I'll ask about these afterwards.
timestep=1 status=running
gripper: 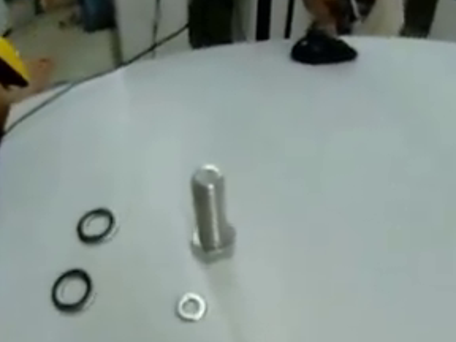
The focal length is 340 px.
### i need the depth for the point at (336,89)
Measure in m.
0.415 m

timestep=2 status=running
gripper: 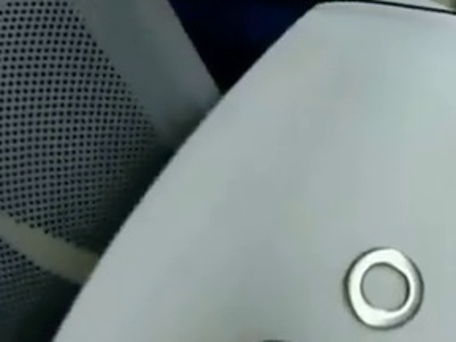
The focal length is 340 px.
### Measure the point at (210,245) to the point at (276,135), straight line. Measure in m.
0.071 m

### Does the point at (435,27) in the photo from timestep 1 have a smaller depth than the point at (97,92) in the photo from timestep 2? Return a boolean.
false

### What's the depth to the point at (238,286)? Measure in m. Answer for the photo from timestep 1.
0.210 m

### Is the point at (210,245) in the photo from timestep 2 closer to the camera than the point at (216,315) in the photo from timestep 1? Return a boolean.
true

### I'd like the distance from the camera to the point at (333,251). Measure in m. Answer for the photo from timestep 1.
0.227 m

